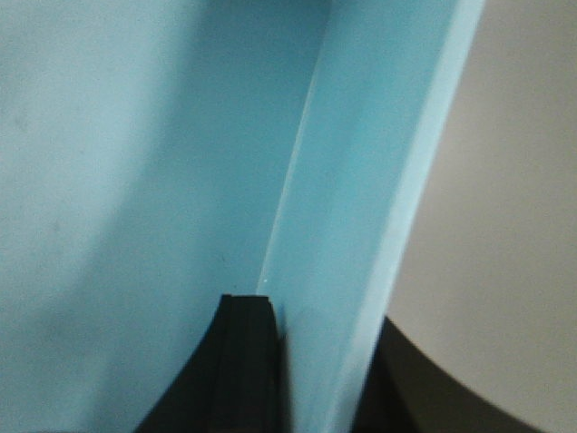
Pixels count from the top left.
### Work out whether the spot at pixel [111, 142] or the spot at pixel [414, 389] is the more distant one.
As for the spot at pixel [111, 142] and the spot at pixel [414, 389], the farther away is the spot at pixel [111, 142].

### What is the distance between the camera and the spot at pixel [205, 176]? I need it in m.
Looking through the camera, the spot at pixel [205, 176] is about 0.168 m away.

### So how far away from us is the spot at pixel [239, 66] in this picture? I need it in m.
The camera sees the spot at pixel [239, 66] at a depth of 0.170 m.

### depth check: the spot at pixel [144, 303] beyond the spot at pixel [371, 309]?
Yes.

